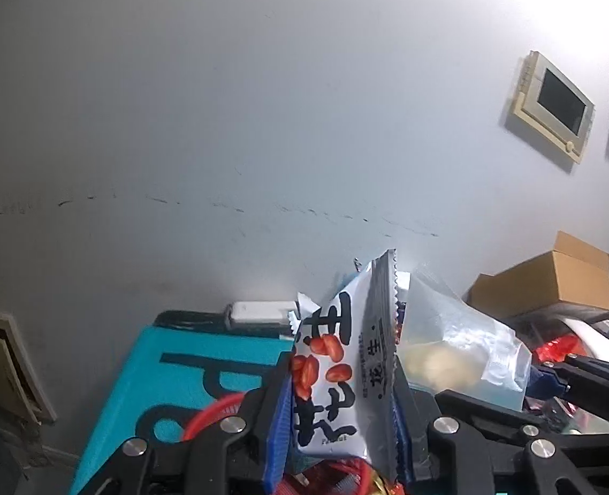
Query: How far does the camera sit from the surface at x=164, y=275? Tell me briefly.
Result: 550 millimetres or so.
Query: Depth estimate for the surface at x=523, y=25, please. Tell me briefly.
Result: 421 millimetres, roughly.
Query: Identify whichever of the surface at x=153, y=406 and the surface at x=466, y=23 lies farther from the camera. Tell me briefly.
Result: The surface at x=466, y=23 lies farther out.
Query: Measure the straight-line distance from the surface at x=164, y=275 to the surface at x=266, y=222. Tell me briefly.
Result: Close to 208 millimetres.
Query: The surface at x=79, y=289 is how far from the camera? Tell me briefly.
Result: The depth is 540 millimetres.
